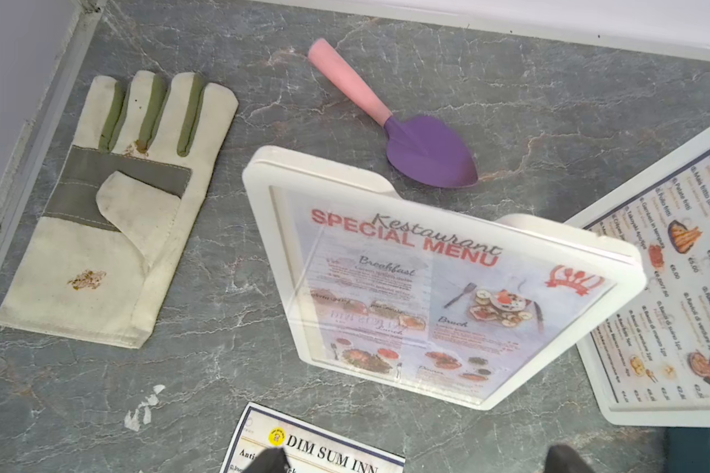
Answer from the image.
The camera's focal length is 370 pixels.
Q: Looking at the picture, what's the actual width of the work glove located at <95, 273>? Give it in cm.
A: 13.5 cm
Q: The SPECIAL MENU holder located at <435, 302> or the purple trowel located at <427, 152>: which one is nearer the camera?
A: The SPECIAL MENU holder
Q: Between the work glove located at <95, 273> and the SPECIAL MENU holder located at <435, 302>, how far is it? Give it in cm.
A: 32.7 cm
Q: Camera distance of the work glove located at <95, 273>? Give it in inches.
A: 13.1 in
